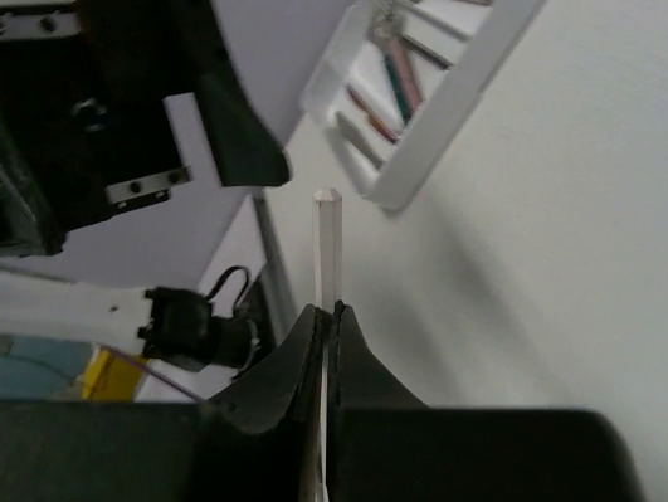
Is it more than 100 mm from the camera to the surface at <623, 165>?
Yes.
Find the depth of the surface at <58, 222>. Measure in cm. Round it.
23
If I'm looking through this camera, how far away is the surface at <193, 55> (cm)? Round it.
23
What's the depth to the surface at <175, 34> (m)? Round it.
0.24
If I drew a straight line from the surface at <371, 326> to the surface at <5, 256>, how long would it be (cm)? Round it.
32
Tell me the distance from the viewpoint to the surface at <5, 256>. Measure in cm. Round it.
20
